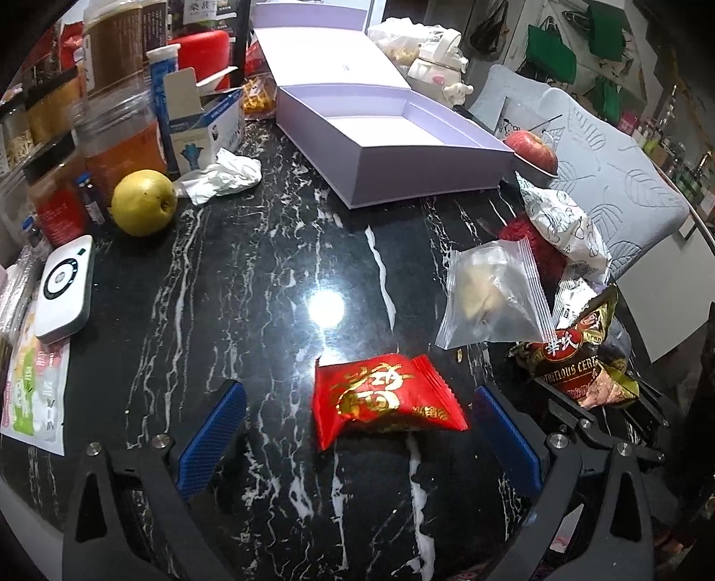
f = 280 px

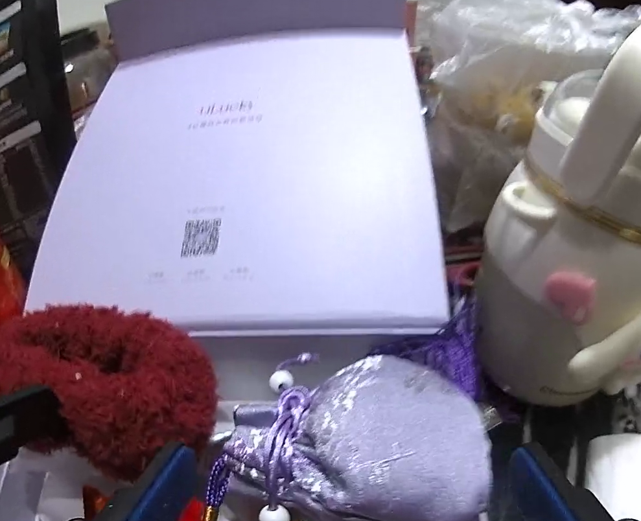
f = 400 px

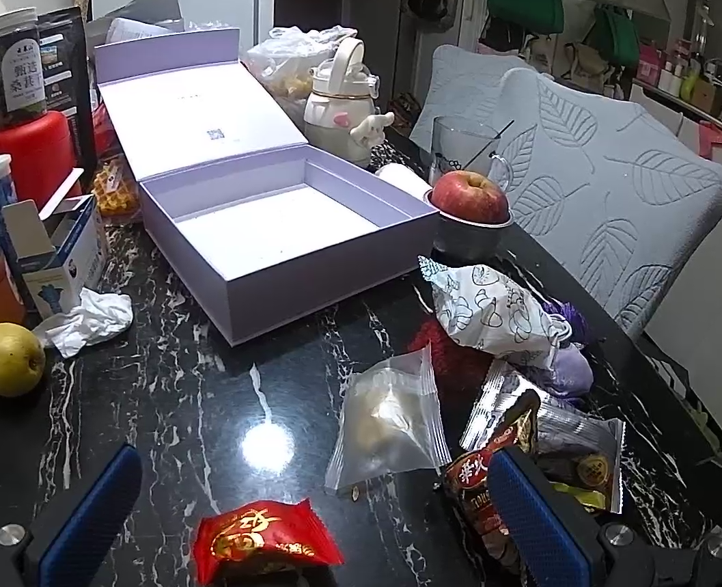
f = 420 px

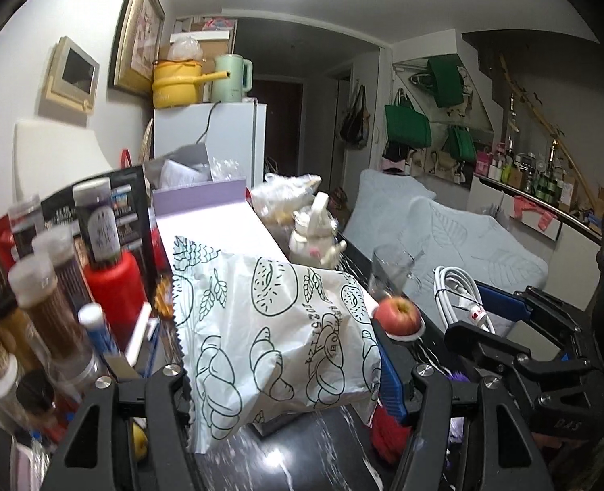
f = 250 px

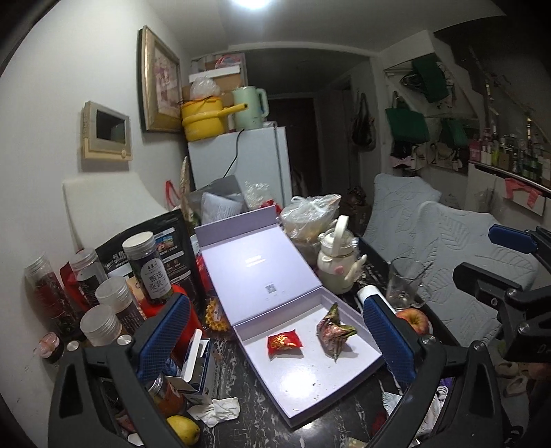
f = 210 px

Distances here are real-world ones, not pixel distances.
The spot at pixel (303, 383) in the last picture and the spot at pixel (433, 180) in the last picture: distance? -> roughly 249.7 cm
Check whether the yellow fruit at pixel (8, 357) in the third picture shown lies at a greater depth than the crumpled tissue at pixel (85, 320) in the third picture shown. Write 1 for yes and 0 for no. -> 0
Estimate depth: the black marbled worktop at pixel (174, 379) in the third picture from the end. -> roughly 26.6 cm
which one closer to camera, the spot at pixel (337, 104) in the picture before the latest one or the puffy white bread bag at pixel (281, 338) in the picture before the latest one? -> the puffy white bread bag at pixel (281, 338) in the picture before the latest one
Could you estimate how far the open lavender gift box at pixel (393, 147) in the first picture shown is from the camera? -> roughly 18.5 cm
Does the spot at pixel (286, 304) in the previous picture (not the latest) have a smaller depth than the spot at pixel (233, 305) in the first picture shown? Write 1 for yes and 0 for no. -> 1
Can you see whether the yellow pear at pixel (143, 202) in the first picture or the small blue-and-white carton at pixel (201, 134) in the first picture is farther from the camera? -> the small blue-and-white carton
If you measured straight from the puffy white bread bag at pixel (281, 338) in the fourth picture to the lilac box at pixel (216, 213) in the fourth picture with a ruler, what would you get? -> roughly 48.8 cm
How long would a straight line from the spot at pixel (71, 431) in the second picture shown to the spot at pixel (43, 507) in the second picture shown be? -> roughly 10.7 cm
